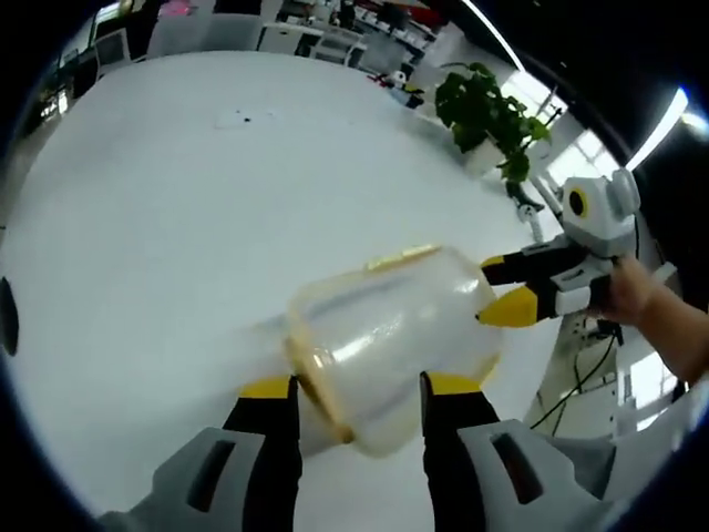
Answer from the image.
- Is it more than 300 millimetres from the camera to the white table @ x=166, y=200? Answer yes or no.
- No
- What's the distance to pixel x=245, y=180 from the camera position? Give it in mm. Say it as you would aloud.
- Two hundred twenty-eight millimetres
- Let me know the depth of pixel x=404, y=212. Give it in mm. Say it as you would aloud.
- Three hundred twenty-four millimetres
